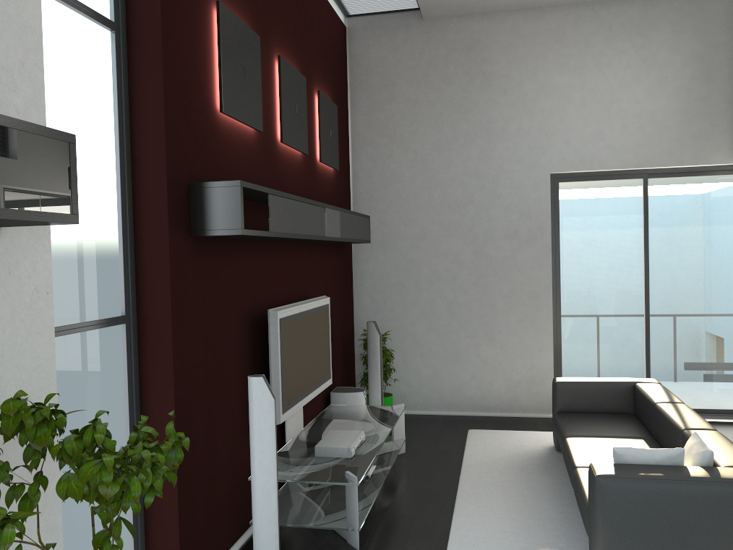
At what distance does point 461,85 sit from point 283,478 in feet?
16.0

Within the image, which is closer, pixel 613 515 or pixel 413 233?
pixel 613 515

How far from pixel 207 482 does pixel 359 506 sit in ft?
3.78

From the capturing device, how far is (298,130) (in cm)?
540

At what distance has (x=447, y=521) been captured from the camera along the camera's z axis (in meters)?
4.43

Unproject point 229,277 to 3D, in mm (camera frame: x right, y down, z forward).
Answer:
(-875, 18, 4096)

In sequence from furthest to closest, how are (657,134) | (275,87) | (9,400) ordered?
(657,134), (275,87), (9,400)

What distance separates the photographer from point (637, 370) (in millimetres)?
7011

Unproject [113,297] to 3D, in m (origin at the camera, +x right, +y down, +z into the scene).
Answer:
(-1.27, 0.11, 3.22)

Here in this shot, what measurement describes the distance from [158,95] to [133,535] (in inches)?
91.2

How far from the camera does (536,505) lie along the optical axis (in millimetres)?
4637

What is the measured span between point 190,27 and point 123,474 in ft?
9.22

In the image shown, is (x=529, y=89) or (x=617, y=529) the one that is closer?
(x=617, y=529)

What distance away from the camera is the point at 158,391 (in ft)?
11.1

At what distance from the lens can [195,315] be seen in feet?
11.9

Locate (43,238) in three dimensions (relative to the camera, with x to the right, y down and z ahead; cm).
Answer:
(-122, -14, 243)

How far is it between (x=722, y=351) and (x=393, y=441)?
3.76 m

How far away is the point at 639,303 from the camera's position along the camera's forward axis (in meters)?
6.98

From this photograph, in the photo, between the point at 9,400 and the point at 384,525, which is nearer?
the point at 9,400

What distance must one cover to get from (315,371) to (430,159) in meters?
3.14

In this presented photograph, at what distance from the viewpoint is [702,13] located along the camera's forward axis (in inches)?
262

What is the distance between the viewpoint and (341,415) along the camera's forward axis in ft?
18.8

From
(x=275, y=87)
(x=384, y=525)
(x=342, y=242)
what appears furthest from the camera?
(x=342, y=242)
